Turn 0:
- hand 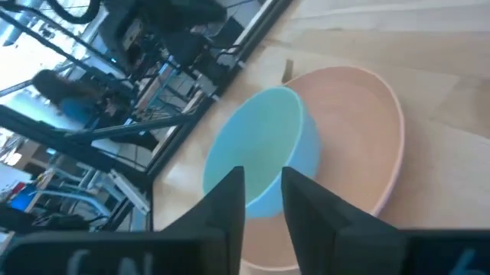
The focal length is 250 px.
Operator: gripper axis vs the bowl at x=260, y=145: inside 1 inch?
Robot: no
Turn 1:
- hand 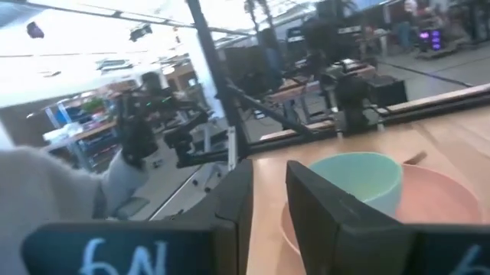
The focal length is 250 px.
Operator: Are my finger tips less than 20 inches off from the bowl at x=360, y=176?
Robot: yes
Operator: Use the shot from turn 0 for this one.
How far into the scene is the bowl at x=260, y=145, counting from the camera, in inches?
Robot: 12.1
